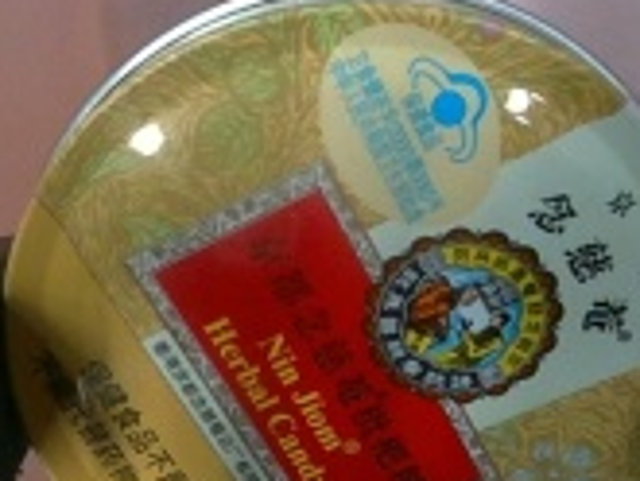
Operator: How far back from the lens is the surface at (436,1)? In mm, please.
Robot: 72 mm.
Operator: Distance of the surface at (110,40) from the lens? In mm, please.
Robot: 189 mm.
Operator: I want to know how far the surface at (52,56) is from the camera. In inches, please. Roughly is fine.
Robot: 7 in.
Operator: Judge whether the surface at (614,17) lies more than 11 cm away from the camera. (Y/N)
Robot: Y.
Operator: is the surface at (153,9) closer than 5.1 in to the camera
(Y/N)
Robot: N.
